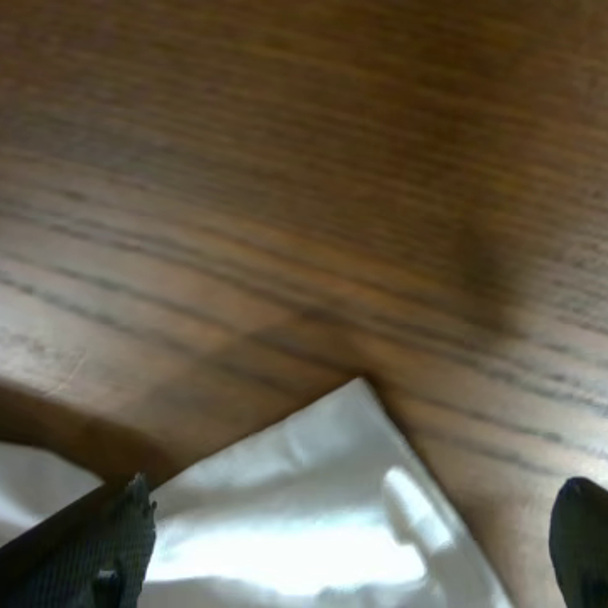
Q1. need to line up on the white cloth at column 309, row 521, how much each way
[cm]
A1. 1.0cm to the left, 3.5cm down.

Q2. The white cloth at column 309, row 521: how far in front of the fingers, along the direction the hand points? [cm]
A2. 3.0cm.

